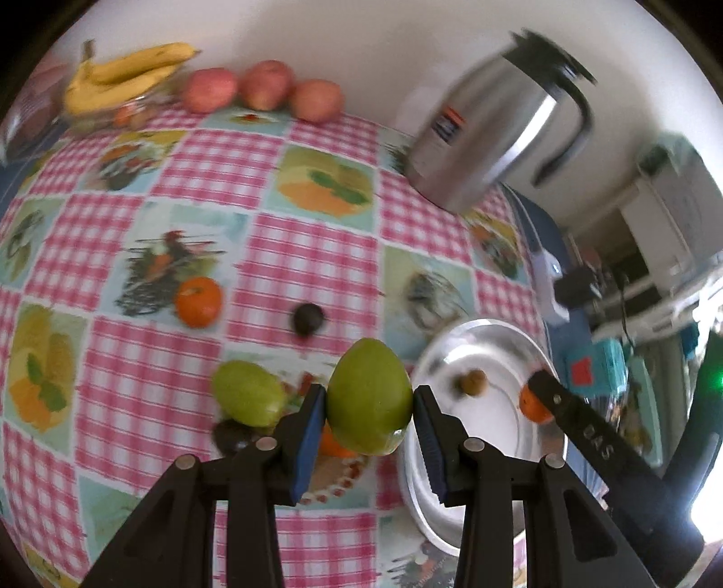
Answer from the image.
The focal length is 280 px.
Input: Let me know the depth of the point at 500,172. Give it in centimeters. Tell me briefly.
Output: In camera coordinates, the point at 500,172 has a depth of 28.3 cm.
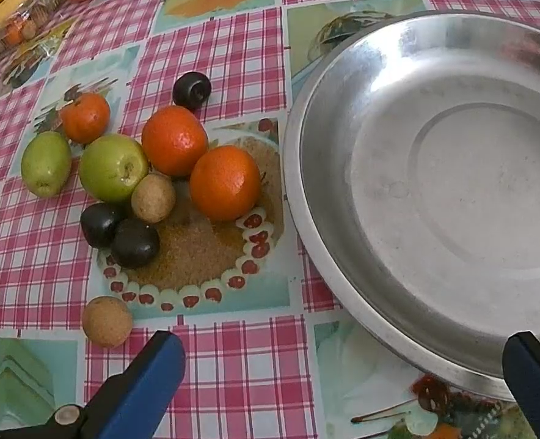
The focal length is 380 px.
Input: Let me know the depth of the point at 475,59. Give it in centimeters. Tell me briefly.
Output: In camera coordinates, the point at 475,59 has a depth of 20.6 cm.
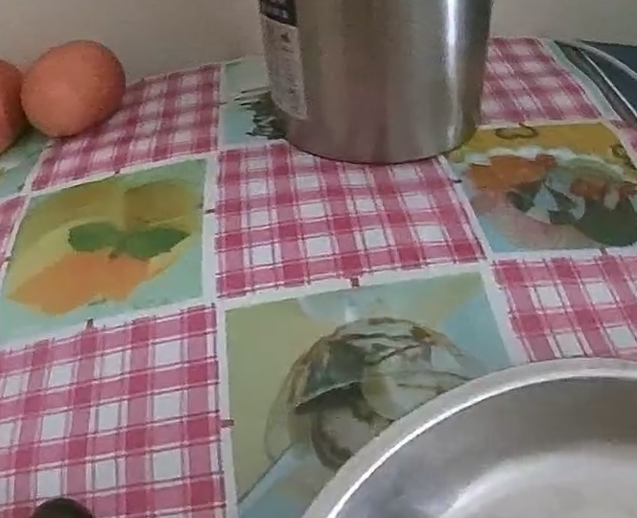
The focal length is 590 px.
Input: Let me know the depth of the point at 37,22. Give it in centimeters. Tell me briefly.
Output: In camera coordinates, the point at 37,22 has a depth of 39.4 cm.
